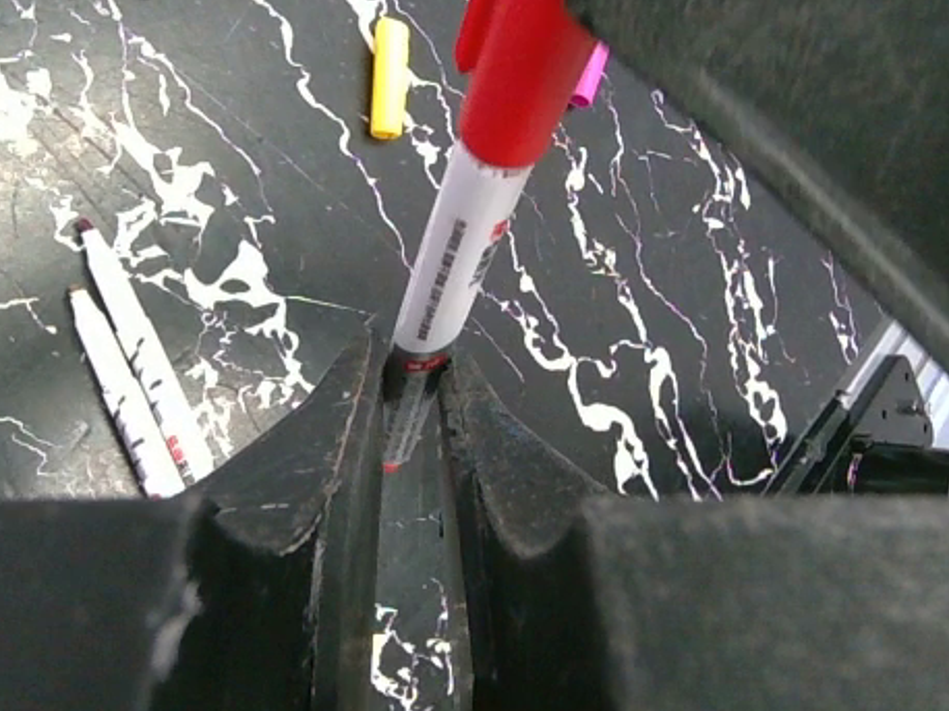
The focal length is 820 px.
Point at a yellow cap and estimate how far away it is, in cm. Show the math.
Position in the image: (390, 75)
Endpoints: (387, 138), (394, 20)
Size in the image = √((394 - 387)² + (138 - 20)²) = 118 px
Actual size ≈ 4.3 cm
Depth = focal length · actual size / size in the image = 820 · 4.3 / 118 = 29.9 cm
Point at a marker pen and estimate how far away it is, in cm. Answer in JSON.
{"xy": [125, 399], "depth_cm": 22.9}
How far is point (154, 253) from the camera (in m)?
0.244
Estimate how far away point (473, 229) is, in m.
0.102
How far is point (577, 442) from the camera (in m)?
0.342
